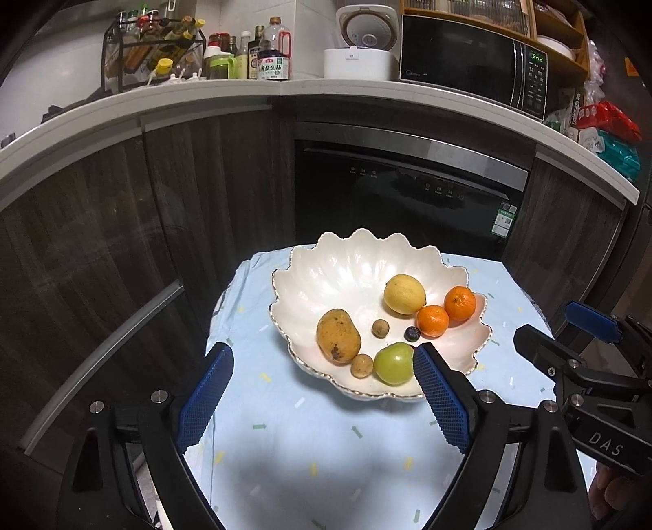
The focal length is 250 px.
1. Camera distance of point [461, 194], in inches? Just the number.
18.8
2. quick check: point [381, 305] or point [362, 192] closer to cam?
point [381, 305]
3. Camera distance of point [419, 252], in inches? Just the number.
15.0
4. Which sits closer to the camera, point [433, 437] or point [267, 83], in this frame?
point [433, 437]
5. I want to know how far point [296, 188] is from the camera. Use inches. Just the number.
26.7
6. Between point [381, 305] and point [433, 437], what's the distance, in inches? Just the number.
7.9
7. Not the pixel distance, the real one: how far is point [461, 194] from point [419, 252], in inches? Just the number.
9.3
